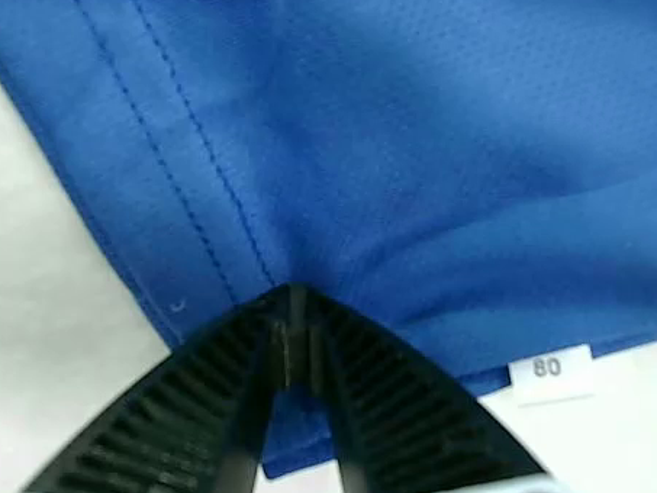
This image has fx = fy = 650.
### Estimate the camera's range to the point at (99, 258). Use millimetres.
121 millimetres

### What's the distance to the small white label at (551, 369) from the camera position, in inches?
5.2 inches

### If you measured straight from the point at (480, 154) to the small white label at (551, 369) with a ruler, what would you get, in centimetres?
4.7 centimetres

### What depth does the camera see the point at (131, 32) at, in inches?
4.3 inches

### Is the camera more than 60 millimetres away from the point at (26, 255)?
yes

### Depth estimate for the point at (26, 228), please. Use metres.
0.118 metres

